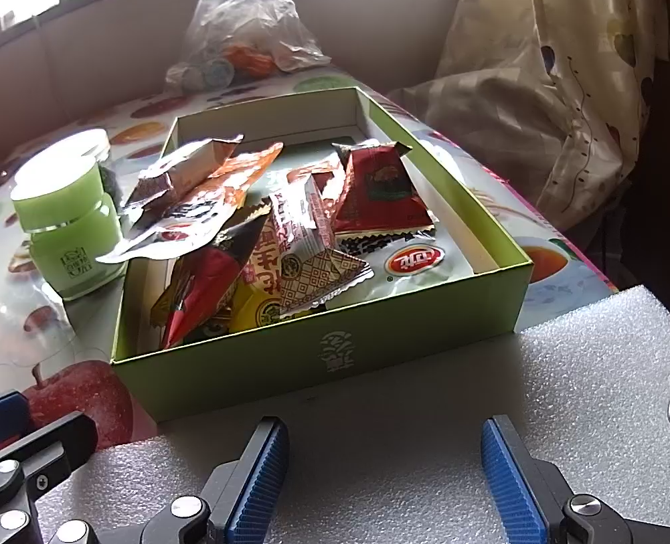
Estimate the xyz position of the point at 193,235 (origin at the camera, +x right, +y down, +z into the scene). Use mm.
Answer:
(-53, -15, 149)

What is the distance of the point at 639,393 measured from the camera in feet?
0.377

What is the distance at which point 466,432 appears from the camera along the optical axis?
0.119 m

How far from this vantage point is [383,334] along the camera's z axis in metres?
0.134

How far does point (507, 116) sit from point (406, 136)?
0.421 meters

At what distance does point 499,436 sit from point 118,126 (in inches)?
21.52

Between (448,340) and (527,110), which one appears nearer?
(448,340)

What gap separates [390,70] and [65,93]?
22.92 inches

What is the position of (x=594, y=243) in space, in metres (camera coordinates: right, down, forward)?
(0.435, -0.060, 0.600)

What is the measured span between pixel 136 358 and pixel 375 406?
0.079m

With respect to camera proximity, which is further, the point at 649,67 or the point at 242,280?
the point at 649,67

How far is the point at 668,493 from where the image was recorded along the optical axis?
0.085 meters

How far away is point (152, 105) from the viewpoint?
1.708 ft

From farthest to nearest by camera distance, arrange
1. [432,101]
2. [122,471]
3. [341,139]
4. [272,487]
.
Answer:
[432,101] > [341,139] > [122,471] > [272,487]

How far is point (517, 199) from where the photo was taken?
9.34 inches

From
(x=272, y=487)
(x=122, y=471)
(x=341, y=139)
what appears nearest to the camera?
(x=272, y=487)

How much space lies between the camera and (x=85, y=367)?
16.1cm

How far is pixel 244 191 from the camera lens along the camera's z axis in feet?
0.582

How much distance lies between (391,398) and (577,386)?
0.220ft

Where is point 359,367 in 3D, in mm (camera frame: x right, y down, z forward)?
(8, 33, 140)

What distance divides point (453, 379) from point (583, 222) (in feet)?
1.857

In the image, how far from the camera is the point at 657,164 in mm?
582

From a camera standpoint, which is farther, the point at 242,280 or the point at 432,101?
the point at 432,101
